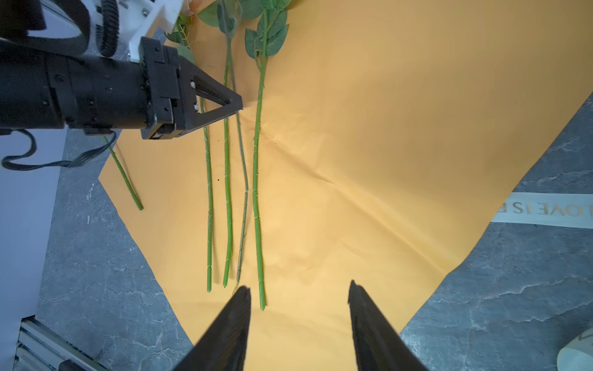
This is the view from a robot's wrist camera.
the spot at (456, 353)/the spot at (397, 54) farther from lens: The spot at (397, 54)
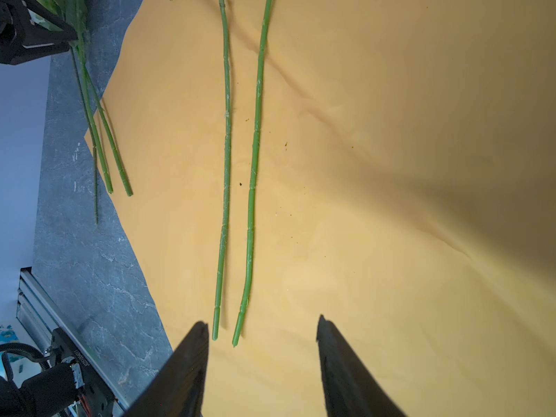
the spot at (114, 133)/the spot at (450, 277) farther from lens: The spot at (114, 133)
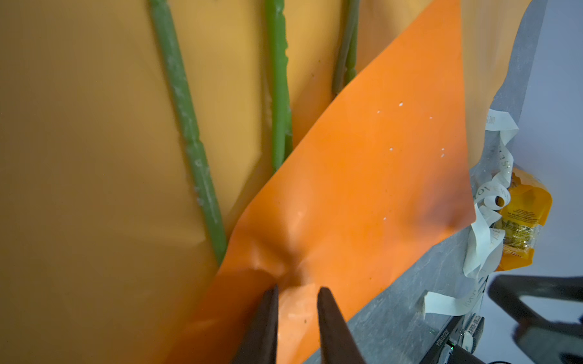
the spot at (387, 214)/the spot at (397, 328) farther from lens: The spot at (397, 328)
